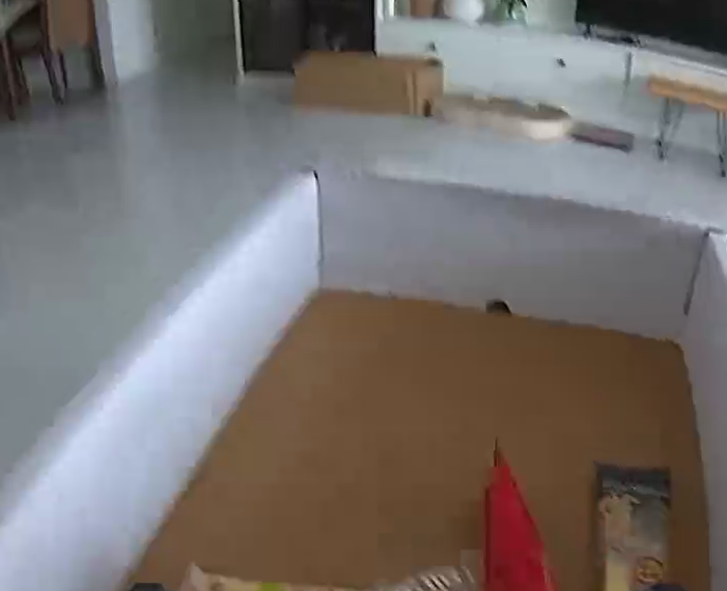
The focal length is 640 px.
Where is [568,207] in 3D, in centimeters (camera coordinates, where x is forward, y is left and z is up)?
(42.6, -14.0, 6.4)

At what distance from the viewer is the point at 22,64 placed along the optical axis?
3.427 metres

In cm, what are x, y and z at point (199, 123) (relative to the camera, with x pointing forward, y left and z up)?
(285.6, 76.0, 81.9)

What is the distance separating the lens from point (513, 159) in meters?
2.312

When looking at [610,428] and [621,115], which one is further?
[621,115]

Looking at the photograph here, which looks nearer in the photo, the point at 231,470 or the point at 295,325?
the point at 231,470

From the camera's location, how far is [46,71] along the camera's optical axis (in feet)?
11.163

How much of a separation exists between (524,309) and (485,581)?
245 mm

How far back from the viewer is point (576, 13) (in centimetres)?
260.8

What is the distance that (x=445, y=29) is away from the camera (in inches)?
109.65

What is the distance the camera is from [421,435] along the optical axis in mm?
366

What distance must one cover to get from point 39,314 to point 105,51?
2.812 metres

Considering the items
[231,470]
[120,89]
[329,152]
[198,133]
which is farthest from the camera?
[120,89]

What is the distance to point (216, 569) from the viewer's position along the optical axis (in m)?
0.288

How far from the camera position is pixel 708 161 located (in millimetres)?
2407

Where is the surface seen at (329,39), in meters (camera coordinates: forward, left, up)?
(3.065, 0.184, 1.306)

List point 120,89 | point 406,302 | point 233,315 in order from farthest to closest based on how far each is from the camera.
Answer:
1. point 120,89
2. point 406,302
3. point 233,315

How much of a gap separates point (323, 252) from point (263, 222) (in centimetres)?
10.3

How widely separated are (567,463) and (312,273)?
246 millimetres

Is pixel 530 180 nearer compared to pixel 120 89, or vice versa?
pixel 530 180

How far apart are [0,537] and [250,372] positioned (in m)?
0.228

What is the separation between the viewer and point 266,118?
2.848 m

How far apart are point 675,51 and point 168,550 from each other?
9.582ft
